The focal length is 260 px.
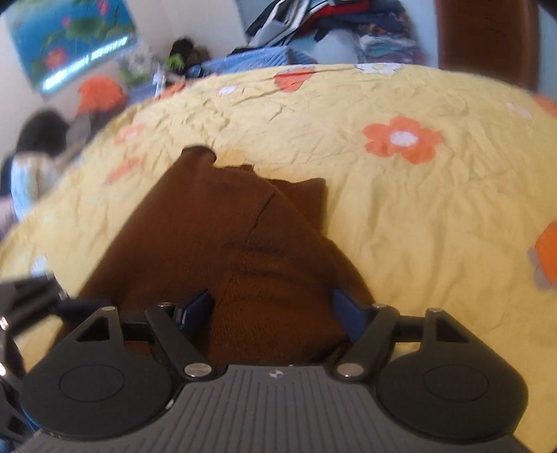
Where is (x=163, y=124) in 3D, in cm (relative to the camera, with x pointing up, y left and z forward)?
(22.8, 23.4, 46.9)

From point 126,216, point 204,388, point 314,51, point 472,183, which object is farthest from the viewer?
point 314,51

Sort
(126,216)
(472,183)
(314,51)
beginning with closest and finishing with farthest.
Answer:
(472,183) → (126,216) → (314,51)

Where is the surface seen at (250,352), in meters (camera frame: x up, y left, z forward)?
(-0.054, 0.012, 0.110)

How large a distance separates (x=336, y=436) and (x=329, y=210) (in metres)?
0.181

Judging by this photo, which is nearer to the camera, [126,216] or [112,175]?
[126,216]

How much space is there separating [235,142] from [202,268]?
228 millimetres

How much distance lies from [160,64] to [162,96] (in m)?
1.867

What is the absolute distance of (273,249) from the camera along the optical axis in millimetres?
142

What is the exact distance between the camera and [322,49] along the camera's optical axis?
1396 mm

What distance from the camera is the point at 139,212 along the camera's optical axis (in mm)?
207

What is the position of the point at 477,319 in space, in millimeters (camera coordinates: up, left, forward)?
(-53, -124, 118)

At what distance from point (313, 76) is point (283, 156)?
0.298 metres

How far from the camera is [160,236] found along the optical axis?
173 mm

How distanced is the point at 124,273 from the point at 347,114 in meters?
0.312

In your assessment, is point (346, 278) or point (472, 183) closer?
point (346, 278)

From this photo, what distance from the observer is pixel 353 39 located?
133.7cm

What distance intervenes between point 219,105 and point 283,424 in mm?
505

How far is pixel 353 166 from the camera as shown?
23.5cm

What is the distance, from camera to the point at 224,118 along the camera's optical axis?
1.280ft

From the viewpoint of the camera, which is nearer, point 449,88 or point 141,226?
point 141,226

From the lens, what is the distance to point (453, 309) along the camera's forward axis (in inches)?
5.03

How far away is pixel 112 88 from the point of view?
109.9cm
